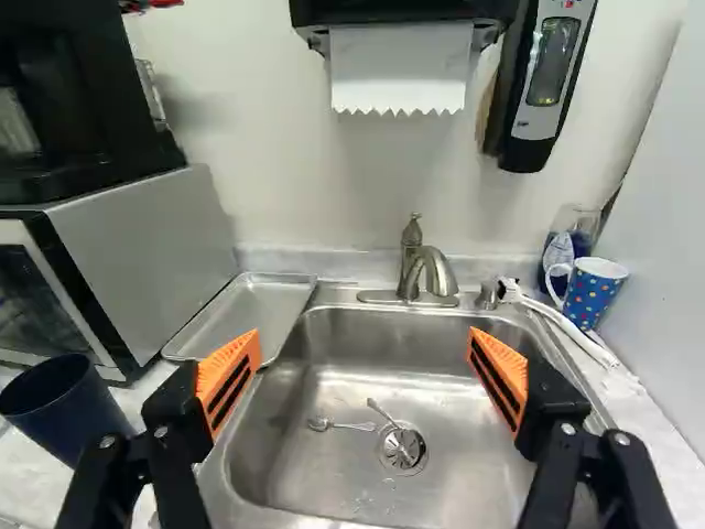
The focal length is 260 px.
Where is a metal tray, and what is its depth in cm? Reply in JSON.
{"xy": [266, 302], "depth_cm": 67.7}
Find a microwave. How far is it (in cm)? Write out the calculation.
Position in the image: (108, 270)
Edge pixels: (94, 193), (133, 378)
Size in pixels = √((133 − 94)² + (378 − 193)²) = 189 px
True size ≈ 31.3 cm
Distance = focal length × true size / size in pixels = 260 × 31.3 / 189 = 43.1 cm
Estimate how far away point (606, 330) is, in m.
0.54
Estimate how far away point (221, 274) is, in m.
0.68
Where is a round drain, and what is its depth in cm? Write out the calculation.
Position in the image: (402, 451)
Edge pixels: (379, 456), (424, 441)
Size in pixels = √((424 − 379)² + (456 − 441)²) = 47 px
True size ≈ 10.5 cm
Distance = focal length × true size / size in pixels = 260 × 10.5 / 47 = 58.1 cm
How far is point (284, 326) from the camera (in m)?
0.59
